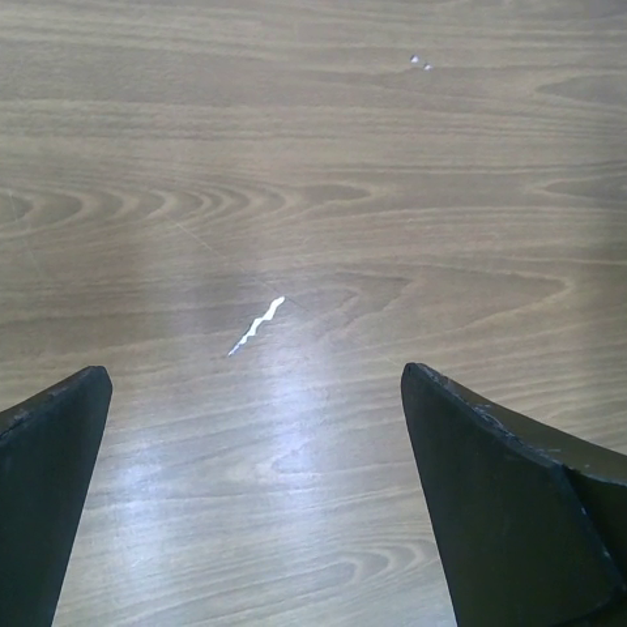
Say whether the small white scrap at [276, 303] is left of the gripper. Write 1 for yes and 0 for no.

0

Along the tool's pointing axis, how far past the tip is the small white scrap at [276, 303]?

0.118 m ahead.

